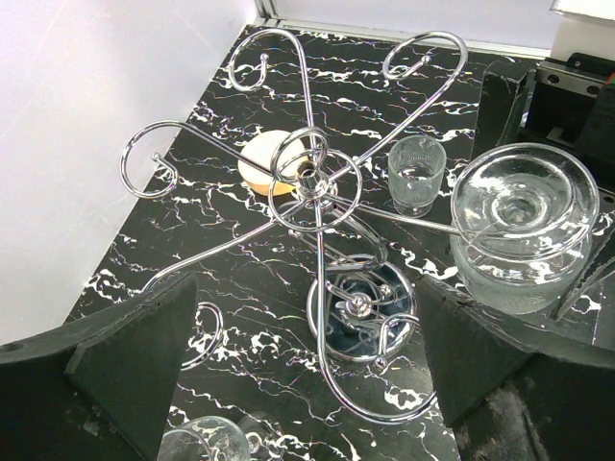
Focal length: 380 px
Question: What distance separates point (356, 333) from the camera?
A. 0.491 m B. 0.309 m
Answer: A.

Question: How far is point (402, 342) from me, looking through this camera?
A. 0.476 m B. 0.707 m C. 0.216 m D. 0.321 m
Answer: A.

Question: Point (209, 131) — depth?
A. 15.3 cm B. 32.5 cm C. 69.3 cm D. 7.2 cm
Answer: C.

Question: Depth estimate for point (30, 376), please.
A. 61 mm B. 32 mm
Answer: A.

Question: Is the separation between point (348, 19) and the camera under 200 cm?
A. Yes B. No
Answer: A.

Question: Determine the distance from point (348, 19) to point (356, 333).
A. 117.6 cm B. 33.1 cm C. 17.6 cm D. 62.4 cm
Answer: D.

